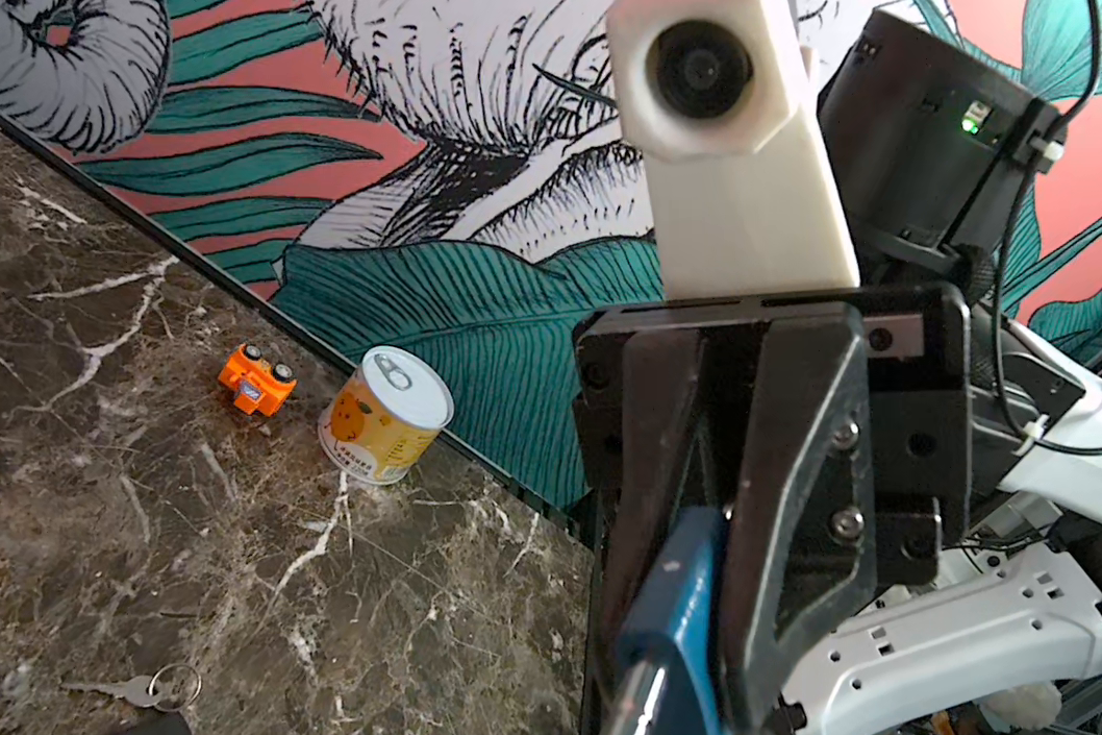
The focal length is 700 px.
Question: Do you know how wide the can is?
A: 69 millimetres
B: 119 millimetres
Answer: A

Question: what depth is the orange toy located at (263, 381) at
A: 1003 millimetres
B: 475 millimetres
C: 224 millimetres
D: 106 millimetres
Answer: B

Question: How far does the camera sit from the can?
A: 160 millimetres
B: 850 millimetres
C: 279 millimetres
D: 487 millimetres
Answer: D

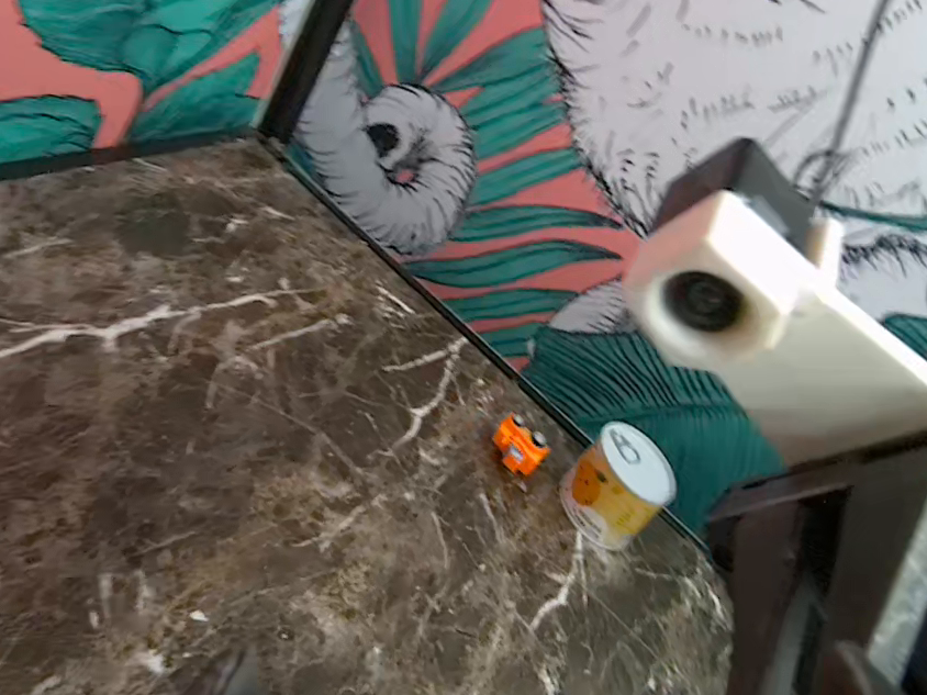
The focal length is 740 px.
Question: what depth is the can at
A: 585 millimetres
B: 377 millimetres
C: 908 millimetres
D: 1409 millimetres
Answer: A

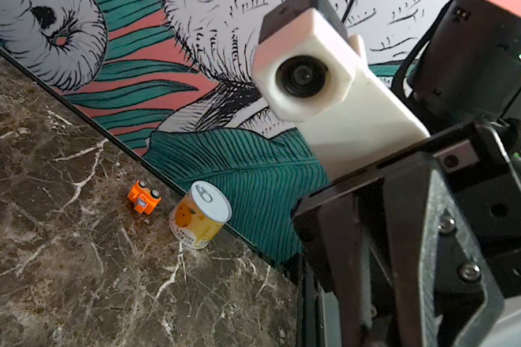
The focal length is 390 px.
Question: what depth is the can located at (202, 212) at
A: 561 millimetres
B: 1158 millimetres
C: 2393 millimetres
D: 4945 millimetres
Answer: A

